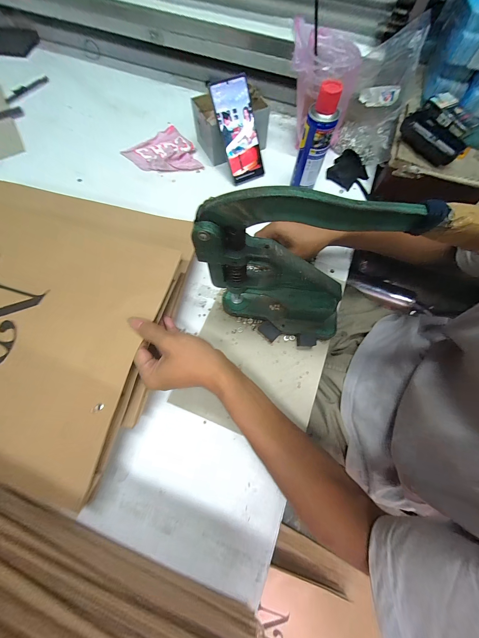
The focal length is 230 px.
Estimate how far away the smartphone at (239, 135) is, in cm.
45.3
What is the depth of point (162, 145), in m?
0.502
